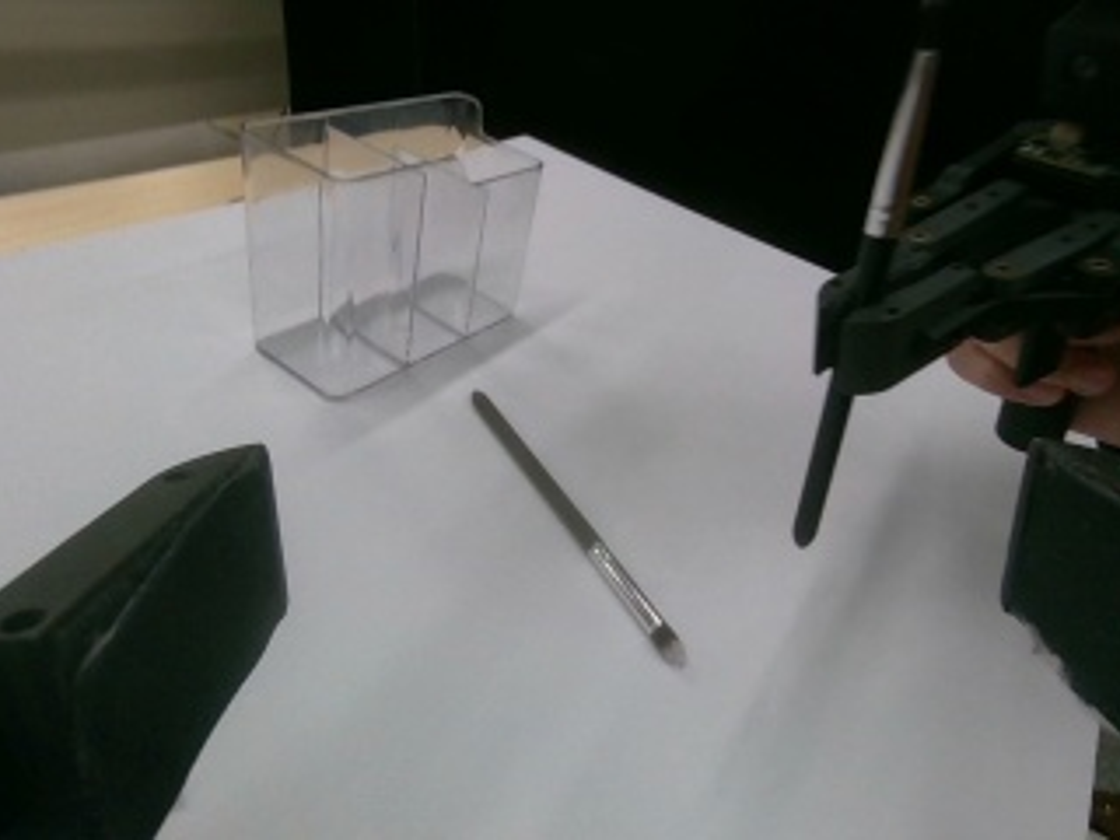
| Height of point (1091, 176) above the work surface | 16.7 centimetres |
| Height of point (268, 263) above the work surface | 4.8 centimetres |
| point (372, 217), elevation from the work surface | 8.3 centimetres |
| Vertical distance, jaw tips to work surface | 14.0 centimetres |
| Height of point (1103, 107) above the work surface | 18.3 centimetres |
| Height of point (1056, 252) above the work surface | 15.3 centimetres |
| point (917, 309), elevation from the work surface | 13.8 centimetres |
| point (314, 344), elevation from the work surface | 2.2 centimetres |
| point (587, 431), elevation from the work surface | 0.0 centimetres |
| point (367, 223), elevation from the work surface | 8.1 centimetres |
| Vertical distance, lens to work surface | 21.3 centimetres |
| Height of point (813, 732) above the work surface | 0.0 centimetres |
